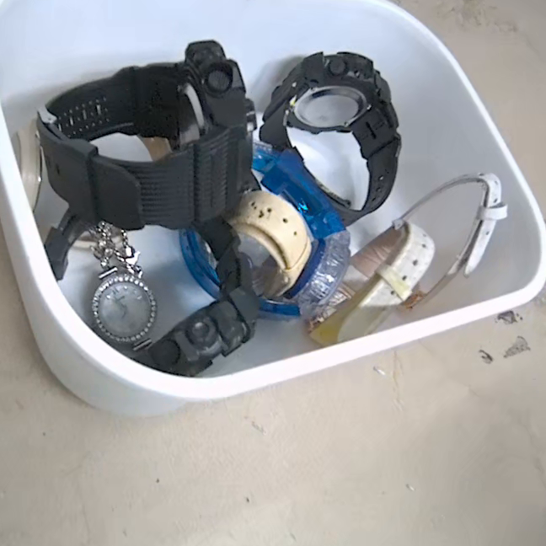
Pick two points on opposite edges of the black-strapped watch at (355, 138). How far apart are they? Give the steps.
True span ~ 7.6 cm
Edges: (289, 73), (395, 178)
Apparent span = sqrt((395 - 289)**2 + (178 - 73)**2) = 149 px
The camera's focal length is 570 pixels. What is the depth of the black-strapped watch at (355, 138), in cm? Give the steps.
Depth = focal length * true span / apparent span = 570 * 7.6 / 149 = 29.1 cm
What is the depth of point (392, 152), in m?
0.30
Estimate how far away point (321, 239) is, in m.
0.25
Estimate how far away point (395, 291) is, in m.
0.23
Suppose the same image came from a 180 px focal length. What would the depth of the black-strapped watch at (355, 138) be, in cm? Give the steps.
Depth = focal length * true span / apparent span = 180 * 7.6 / 149 = 9.2 cm
